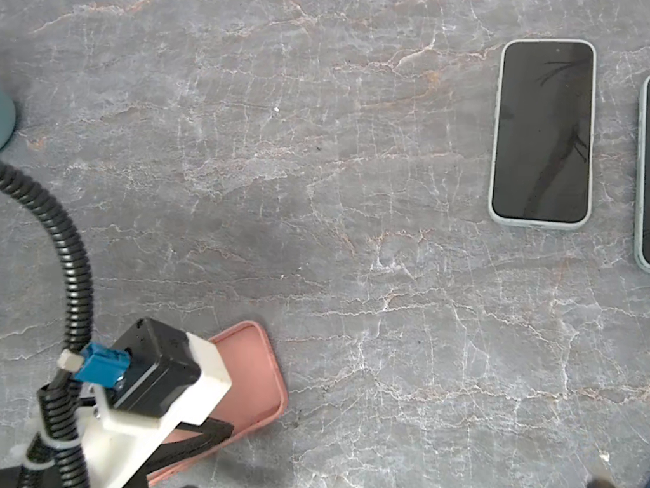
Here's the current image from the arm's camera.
Measured from the camera, the point at (x=296, y=96) is 40.6 cm away.
The vector from the point at (x=446, y=267) to the point at (x=129, y=149) has a length of 31.5 cm.
Relative to the camera, the point at (x=510, y=453) sits at a depth of 27.2 cm.
Straight-line distance, the point at (x=510, y=453) to the point at (x=253, y=16): 42.8 cm.
The straight-line distance between the point at (x=138, y=183) and the point at (x=296, y=96) is 16.2 cm.
Judging by eye, the point at (x=446, y=267) is 32.1 cm from the camera.
